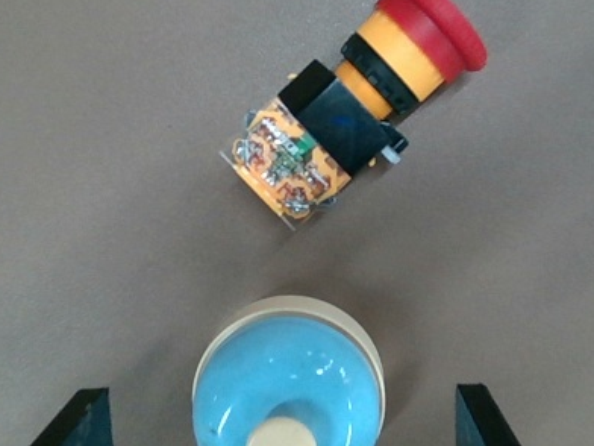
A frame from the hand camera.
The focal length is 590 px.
**Question:** Need the closer of the red emergency-stop button at (356,97) and point (459,155) to the camera. Format: JSON
**Answer:** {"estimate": "red emergency-stop button at (356,97)"}

**Question:** Farther one, point (355,91) or point (455,298)? Format: JSON
**Answer:** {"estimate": "point (455,298)"}

**Question:** What's the depth to the blue bell at (288,401) in centimeters? Format: JSON
**Answer:** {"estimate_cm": 17.4}

**Question:** how far is the red emergency-stop button at (356,97) from the blue bell at (288,401) in real life
Use centimeters. Format: JSON
**Answer:** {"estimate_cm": 9.0}

**Question:** Point (212,383) is how far from the camera in centimeters? Format: JSON
**Answer:** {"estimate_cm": 18.3}

**Question:** From where this photo was taken, how far away is point (8,160) in centimeters? Format: JSON
**Answer:** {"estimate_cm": 20.2}

**Question:** How much distance separates the camera from point (81,424) in centimeters? Format: JSON
**Answer:** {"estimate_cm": 13.6}

**Question:** What depth would a depth sensor at the camera report for point (317,96) in centimeters? Format: JSON
**Answer:** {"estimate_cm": 16.3}

